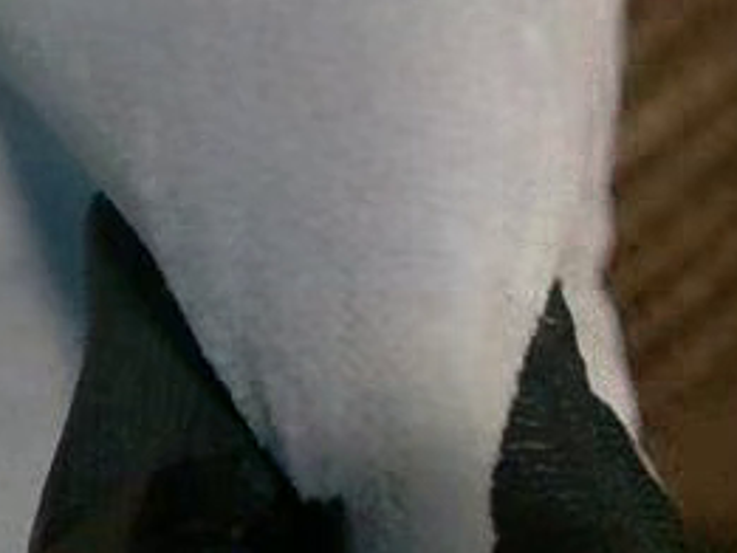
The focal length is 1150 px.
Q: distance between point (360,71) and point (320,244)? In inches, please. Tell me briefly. Straight-line distance, point (360,71) to point (320,244): 0.4 inches.
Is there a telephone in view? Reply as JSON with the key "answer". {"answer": "no"}
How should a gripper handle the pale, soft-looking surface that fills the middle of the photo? Close the fingers gently so that the pointed tips don't snag or poke it.
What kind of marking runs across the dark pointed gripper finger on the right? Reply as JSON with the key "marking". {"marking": "fine horizontal lines or ridges"}
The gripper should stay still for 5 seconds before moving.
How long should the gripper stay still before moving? It should stay still for 5 seconds.
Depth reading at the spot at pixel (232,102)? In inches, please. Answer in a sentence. From the lens, the spot at pixel (232,102) is about 2.6 inches away.
